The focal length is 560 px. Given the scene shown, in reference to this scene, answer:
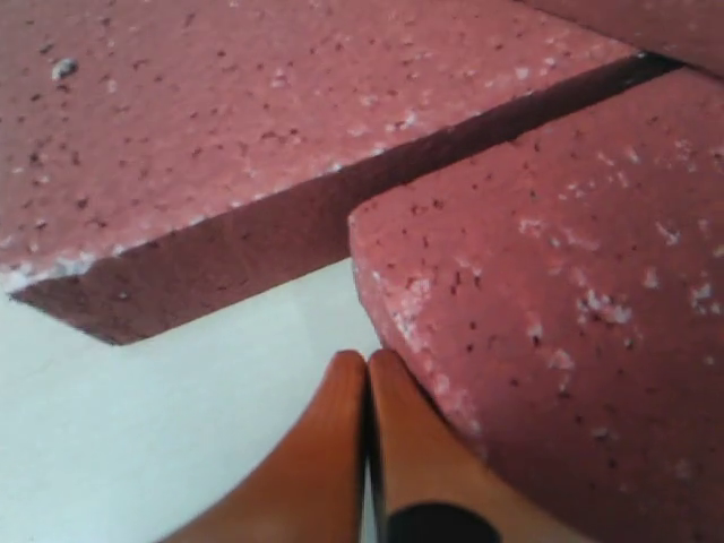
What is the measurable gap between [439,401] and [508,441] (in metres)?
0.012

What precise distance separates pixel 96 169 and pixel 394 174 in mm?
58

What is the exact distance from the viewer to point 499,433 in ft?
0.286

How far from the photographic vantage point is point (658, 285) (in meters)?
0.094

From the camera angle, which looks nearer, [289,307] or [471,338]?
[471,338]

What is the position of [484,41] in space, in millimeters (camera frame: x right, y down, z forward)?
(26, -42, 116)

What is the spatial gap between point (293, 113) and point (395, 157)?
0.072 ft

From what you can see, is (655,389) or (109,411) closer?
(655,389)

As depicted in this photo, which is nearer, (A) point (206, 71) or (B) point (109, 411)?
(A) point (206, 71)

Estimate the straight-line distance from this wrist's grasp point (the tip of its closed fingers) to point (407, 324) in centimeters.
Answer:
3.1

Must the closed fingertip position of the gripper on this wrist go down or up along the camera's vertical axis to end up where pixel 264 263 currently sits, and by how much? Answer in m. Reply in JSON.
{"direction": "up", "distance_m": 0.028}

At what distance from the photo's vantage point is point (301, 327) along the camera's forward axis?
0.145 m

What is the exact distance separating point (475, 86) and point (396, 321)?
51 millimetres

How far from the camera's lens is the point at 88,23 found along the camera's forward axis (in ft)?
0.383

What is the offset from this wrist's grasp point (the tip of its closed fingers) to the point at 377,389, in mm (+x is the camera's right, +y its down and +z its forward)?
(1, -7, -24)

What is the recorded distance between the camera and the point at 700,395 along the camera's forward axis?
0.088 m

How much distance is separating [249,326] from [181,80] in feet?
0.209

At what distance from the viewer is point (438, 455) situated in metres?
0.077

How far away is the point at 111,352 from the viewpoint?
0.144 m

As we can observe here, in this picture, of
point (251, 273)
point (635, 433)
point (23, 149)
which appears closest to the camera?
point (635, 433)

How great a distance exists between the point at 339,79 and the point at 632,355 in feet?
0.242

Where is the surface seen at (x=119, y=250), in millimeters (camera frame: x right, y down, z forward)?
(-43, 1, 101)

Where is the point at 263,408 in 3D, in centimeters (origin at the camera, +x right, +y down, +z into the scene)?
(-2.4, 4.0, 13.8)

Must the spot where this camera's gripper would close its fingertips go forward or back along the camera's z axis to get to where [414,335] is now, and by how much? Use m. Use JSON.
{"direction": "back", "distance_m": 0.025}

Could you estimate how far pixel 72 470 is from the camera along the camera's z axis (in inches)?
5.25

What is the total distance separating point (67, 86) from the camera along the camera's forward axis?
0.369 ft

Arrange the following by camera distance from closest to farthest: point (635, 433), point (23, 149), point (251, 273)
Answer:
point (635, 433) < point (23, 149) < point (251, 273)
